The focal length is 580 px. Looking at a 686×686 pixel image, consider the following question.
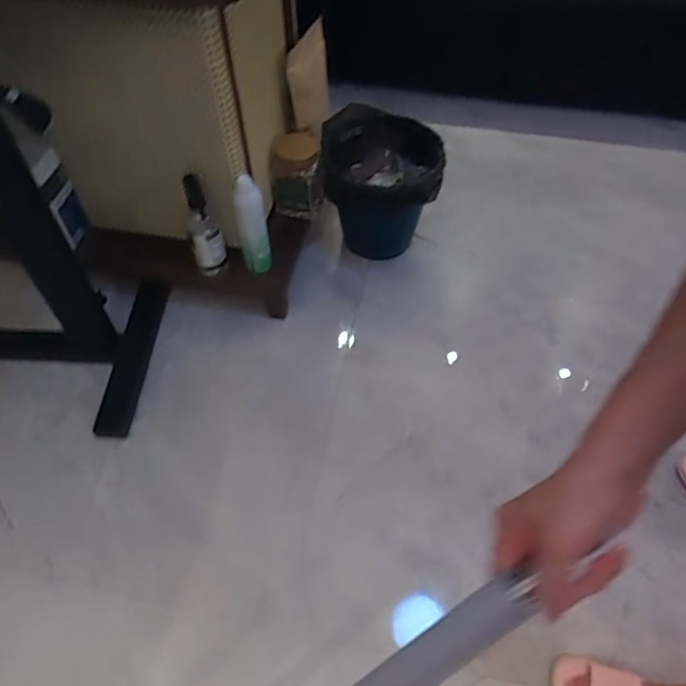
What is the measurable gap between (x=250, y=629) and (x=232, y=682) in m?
0.078

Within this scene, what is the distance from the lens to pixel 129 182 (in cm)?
118.4

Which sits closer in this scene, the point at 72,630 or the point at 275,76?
the point at 72,630

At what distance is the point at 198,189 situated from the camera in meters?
1.130

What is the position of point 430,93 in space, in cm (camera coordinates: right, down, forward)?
(26.3, -74.6, 173.9)

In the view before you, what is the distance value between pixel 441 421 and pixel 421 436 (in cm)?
5.6

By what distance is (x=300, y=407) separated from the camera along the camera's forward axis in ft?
3.988

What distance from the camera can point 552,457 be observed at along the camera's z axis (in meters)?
1.105

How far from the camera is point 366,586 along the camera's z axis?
100.1cm

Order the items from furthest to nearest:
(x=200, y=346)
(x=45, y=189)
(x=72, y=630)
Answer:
(x=200, y=346)
(x=45, y=189)
(x=72, y=630)

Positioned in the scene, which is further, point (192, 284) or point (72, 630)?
point (192, 284)

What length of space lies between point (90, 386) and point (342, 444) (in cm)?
54.5

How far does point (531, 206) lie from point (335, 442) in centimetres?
86.6

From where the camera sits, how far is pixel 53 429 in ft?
3.861

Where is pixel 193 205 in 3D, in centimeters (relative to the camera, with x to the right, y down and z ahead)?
(-29.2, -26.9, 113.8)

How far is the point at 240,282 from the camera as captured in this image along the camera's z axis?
52.37 inches

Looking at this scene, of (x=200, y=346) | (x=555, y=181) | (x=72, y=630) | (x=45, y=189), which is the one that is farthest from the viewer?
(x=555, y=181)

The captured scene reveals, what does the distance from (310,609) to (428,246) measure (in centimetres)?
90.3

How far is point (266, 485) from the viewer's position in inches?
42.80

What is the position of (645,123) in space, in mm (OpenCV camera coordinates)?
(885, -643, 1704)

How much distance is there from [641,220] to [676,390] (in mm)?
1330

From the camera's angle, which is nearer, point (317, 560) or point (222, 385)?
point (317, 560)

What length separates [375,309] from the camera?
4.555ft
